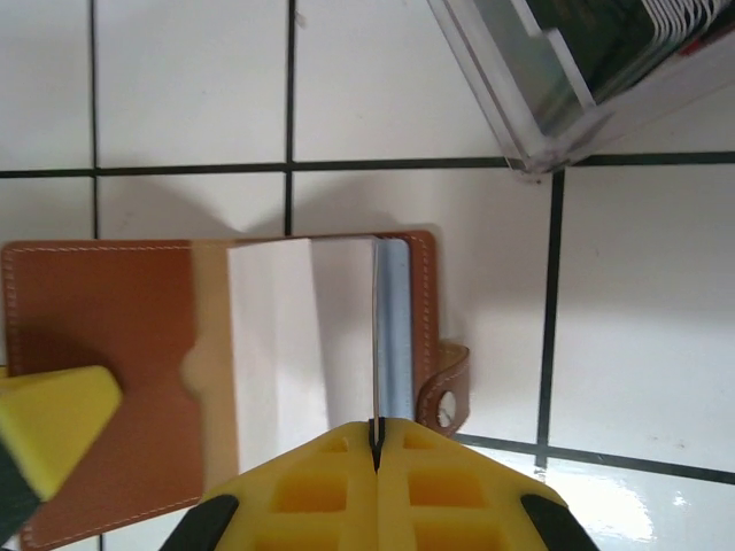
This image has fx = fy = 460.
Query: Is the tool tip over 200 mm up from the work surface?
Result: no
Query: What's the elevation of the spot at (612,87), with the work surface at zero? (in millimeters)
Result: roughly 45 mm
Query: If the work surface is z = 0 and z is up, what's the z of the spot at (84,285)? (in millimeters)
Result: roughly 48 mm
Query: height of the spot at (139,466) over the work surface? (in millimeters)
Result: roughly 37 mm
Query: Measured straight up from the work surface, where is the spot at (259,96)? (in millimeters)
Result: roughly 0 mm
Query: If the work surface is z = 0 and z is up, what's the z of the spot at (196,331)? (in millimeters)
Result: roughly 18 mm
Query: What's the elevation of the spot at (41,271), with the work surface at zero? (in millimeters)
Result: roughly 58 mm
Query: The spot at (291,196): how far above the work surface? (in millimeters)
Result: roughly 0 mm
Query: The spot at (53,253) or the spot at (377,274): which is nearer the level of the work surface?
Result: the spot at (377,274)
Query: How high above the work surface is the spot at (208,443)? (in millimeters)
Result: roughly 16 mm
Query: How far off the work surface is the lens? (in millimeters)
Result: roughly 166 mm
